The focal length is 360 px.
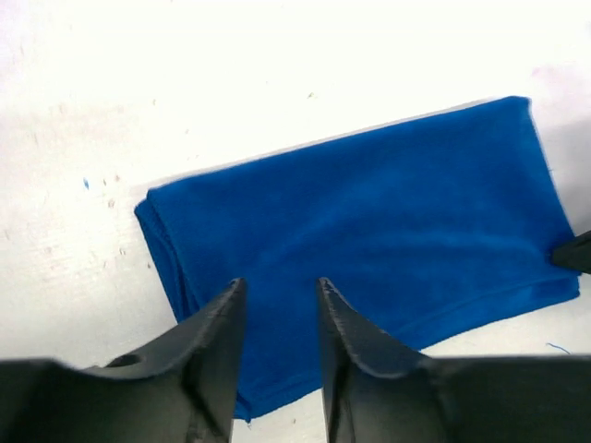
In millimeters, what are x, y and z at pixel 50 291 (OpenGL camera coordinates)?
(-153, -41, -216)

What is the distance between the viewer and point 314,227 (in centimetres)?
24.3

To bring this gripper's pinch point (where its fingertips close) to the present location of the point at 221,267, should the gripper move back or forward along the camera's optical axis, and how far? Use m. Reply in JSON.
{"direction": "forward", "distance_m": 0.081}

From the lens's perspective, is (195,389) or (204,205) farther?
(204,205)

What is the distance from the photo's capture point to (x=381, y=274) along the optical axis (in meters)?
0.250

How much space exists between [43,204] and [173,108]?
100 mm

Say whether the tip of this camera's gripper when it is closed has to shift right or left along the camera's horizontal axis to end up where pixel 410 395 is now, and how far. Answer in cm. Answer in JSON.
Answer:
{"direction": "right", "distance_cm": 2.1}

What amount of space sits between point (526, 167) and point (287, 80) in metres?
0.195

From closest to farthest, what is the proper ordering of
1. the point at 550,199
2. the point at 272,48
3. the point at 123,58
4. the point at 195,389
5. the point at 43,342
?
the point at 195,389 < the point at 43,342 < the point at 123,58 < the point at 272,48 < the point at 550,199

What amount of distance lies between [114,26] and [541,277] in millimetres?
355

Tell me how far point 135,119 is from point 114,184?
45 mm

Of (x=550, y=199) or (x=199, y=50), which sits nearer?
(x=199, y=50)

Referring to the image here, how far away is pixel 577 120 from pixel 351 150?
8.51 inches

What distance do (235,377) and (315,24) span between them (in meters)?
0.250

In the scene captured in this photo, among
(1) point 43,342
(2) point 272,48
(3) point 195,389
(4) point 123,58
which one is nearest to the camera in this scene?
(3) point 195,389

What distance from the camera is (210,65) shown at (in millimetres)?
247

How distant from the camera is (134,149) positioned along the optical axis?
0.233 metres

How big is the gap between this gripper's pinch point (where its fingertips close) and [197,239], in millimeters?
99

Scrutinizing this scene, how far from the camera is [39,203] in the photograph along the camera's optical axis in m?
0.219

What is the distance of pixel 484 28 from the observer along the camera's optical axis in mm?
298

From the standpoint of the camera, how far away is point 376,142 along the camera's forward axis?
0.258 metres

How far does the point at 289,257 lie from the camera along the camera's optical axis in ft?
0.785

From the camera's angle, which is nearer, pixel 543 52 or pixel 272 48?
pixel 272 48

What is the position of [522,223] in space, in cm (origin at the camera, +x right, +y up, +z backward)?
(16.9, 0.1, -27.3)

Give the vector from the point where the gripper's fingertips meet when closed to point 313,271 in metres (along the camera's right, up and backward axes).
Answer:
(0.016, -0.007, -0.094)

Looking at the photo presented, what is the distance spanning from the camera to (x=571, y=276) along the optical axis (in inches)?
10.88

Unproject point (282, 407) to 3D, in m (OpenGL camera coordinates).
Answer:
(-0.013, -0.122, -0.238)
